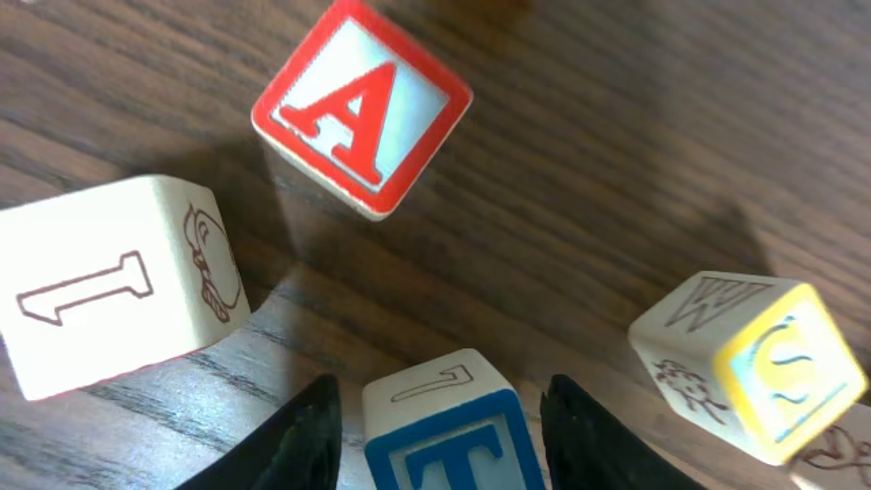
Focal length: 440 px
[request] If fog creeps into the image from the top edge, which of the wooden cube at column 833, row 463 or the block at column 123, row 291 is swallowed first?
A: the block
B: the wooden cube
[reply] A
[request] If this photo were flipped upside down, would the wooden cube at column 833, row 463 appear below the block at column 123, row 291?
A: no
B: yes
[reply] A
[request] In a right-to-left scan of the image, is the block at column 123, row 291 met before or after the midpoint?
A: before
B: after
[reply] B
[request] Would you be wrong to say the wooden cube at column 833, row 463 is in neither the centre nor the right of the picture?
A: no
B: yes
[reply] B
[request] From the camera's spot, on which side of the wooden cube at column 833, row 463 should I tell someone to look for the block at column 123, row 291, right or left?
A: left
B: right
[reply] A
